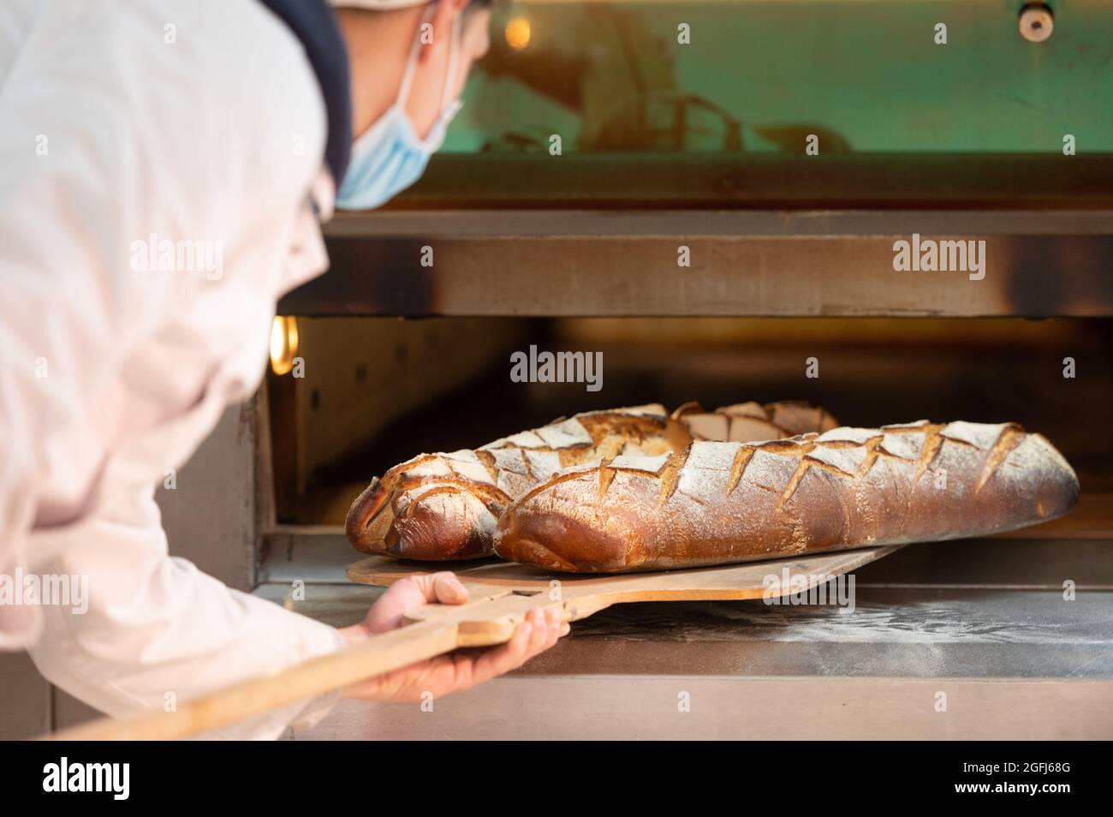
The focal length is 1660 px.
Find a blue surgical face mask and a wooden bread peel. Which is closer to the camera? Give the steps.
Blue surgical face mask: at (396, 140), depth ≈ 105.9 cm
Wooden bread peel: at (464, 631), depth ≈ 129.7 cm
Depths: 105.9 < 129.7
Closer: blue surgical face mask
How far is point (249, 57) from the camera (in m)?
0.91
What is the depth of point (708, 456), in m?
1.82
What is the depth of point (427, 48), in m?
1.05
